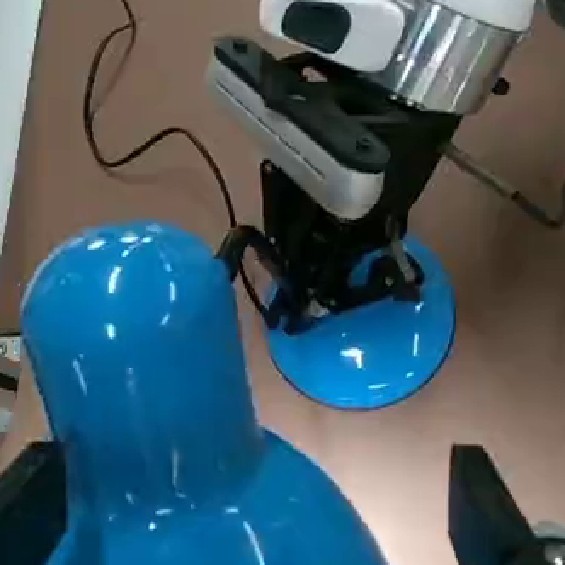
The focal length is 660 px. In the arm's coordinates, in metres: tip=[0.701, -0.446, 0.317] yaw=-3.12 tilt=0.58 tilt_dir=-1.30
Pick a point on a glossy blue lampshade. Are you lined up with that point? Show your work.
Glossy blue lampshade: at (208, 533)
Where the gripper would land: (271, 460)
Offset right in the image ≈ -0.012 m
Offset up in the image ≈ -0.018 m
Image right, in the arm's axes = (cos(yaw), sin(yaw)) = (cos(-3.12), sin(-3.12)) = (-1.000, -0.022)
Image up, in the arm's axes = (-sin(yaw), cos(yaw)) = (0.022, -1.000)
Move = offset right * image right + offset up * image up = -0.012 * (-1.000, -0.022) + (-0.018) * (0.022, -1.000) = (0.012, 0.018) m
New position = tip + move = (0.701, -0.446) + (0.012, 0.018) = (0.713, -0.428) m
Distance to move = sqrt(0.012^2 + 0.018^2) = 0.022 m
Lined up (within 0.02 m)? 0.022 >= 0.02, so no
